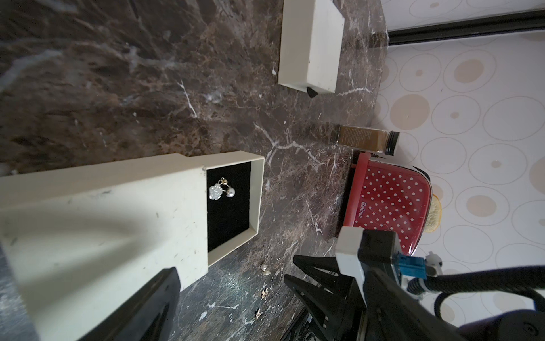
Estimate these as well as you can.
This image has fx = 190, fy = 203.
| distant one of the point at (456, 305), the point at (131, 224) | the point at (456, 305) |
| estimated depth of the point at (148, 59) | 11 centimetres |
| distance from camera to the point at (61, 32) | 9 centimetres |
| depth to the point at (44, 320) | 8 centimetres |
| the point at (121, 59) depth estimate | 10 centimetres |
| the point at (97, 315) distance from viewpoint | 9 centimetres |
